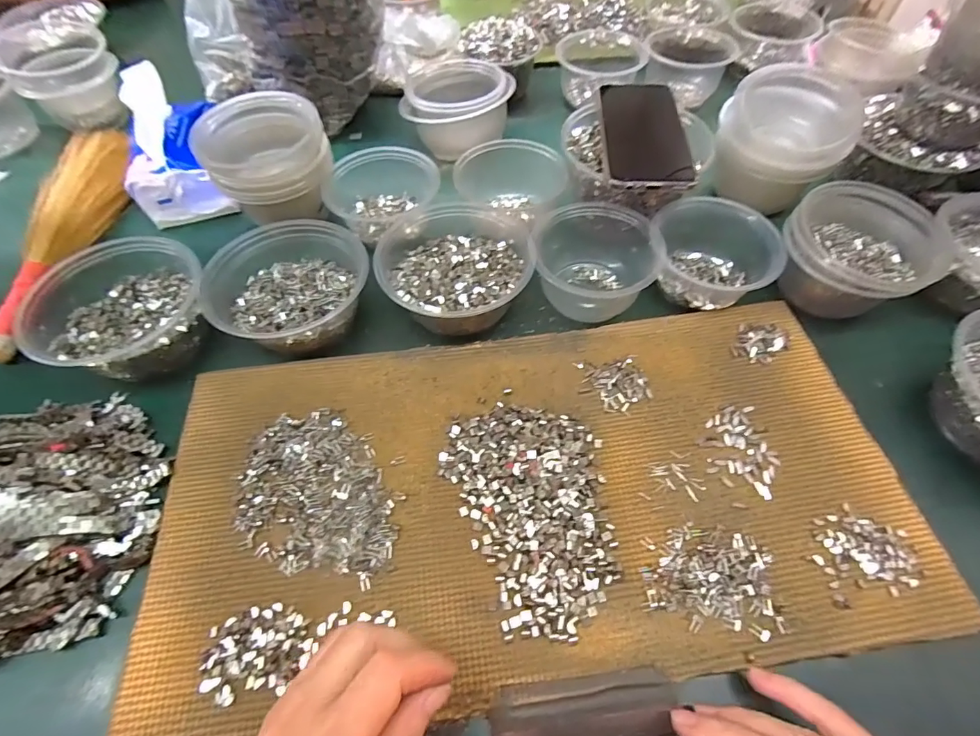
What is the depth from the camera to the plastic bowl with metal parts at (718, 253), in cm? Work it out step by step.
Edges: (659, 252), (785, 252)
True size across the view ≈ 11.9 cm
Size in the image = 785 - 659 = 126 px
Focal length ≈ 460 px
Depth = focal length · true size / size in the image = 460 · 11.9 / 126 = 43.4 cm
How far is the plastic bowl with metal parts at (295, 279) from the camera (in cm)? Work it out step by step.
Edges: (199, 287), (363, 287)
True size across the view ≈ 14.6 cm
Size in the image = 363 - 199 = 164 px
Depth = focal length · true size / size in the image = 460 · 14.6 / 164 = 41.0 cm
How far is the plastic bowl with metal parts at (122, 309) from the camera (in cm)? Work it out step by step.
Edges: (14, 325), (207, 325)
True size across the view ≈ 16.5 cm
Size in the image = 207 - 14 = 193 px
Depth = focal length · true size / size in the image = 460 · 16.5 / 193 = 39.3 cm
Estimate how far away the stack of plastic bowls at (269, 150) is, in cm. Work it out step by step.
Edges: (189, 146), (331, 146)
True size across the view ≈ 14.3 cm
Size in the image = 331 - 189 = 142 px
Depth = focal length · true size / size in the image = 460 · 14.3 / 142 = 46.3 cm
